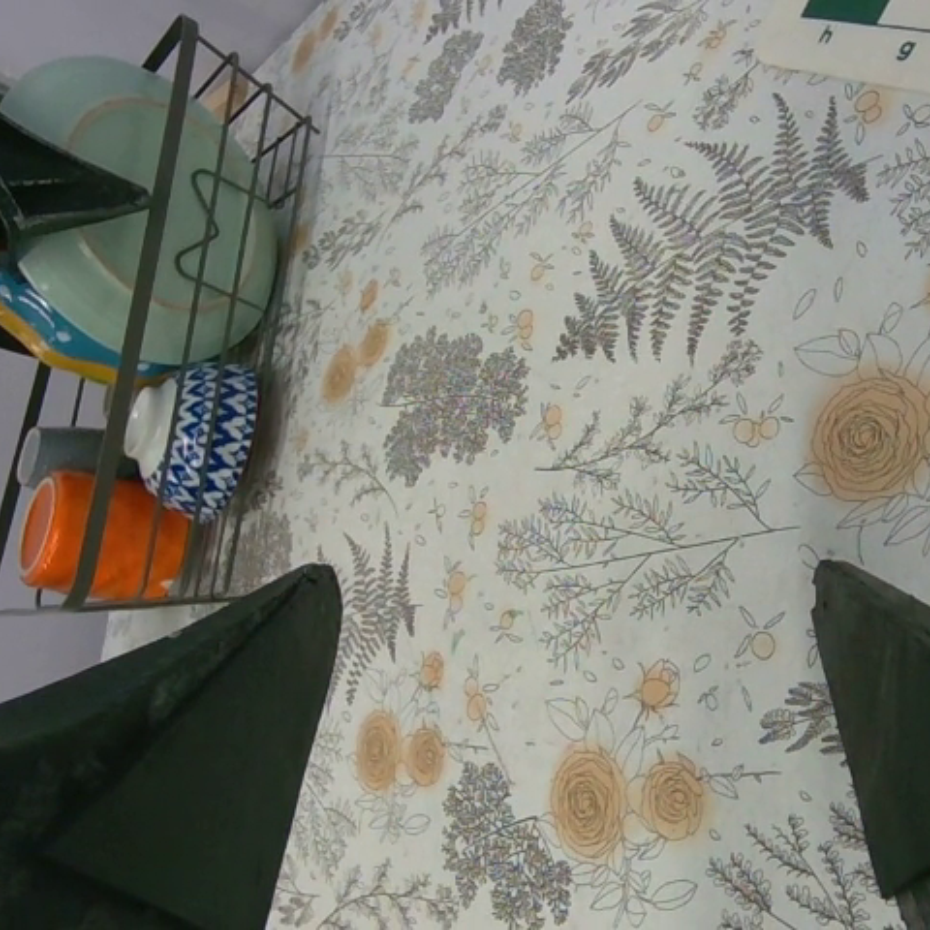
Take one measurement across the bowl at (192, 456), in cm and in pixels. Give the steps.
Real size ≈ 9.6 cm
Edges: (177, 508), (201, 365)
Apparent size = √((201 - 177)² + (508 - 365)²) = 145 px
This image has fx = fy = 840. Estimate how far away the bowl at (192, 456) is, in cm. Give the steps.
Distance from the camera = focal length × real size / apparent size = 840 × 9.6 / 145 = 55.6 cm
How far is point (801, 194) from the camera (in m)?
0.31
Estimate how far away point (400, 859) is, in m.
0.39
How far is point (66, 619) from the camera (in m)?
0.82
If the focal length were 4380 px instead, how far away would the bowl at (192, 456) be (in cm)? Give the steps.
Distance from the camera = focal length × real size / apparent size = 4380 × 9.6 / 145 = 290.0 cm
